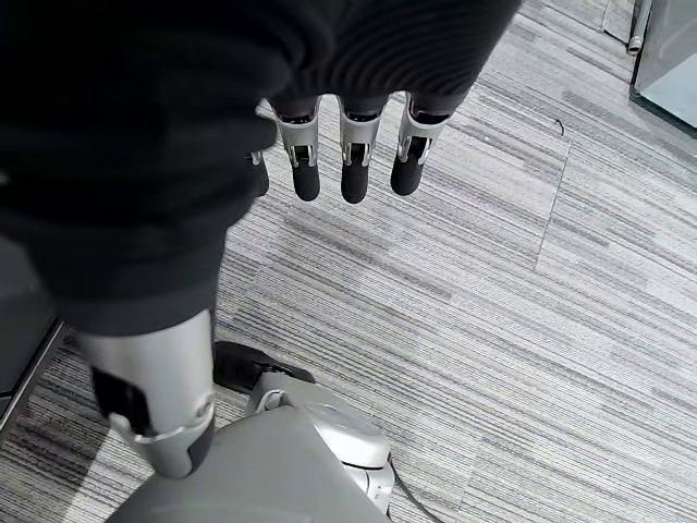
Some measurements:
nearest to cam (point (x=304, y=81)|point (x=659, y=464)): point (x=304, y=81)
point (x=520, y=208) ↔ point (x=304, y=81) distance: 68 cm
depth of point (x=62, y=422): 48 cm
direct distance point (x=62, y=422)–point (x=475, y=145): 82 cm
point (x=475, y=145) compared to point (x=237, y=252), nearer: point (x=237, y=252)
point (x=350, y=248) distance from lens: 59 cm
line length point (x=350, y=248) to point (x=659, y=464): 66 cm
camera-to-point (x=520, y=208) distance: 65 cm
